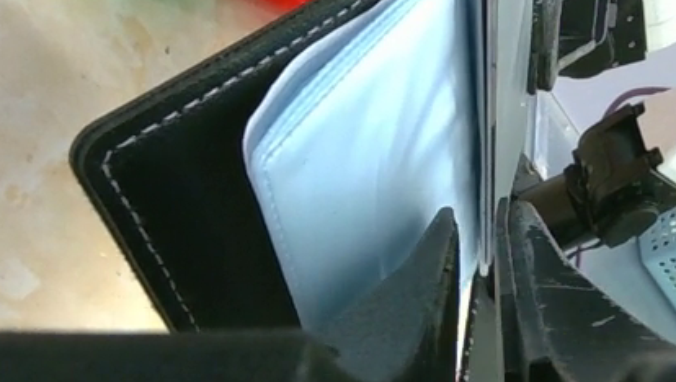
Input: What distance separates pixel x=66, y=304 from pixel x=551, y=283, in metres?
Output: 0.220 m.
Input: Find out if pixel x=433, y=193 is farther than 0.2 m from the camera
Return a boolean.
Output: False
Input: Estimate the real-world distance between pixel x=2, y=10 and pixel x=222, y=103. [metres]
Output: 0.242 m.
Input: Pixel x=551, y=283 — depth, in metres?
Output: 0.096 m.
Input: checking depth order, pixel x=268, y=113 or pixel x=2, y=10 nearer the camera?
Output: Pixel x=268, y=113.
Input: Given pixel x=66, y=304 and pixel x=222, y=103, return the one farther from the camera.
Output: Pixel x=66, y=304.
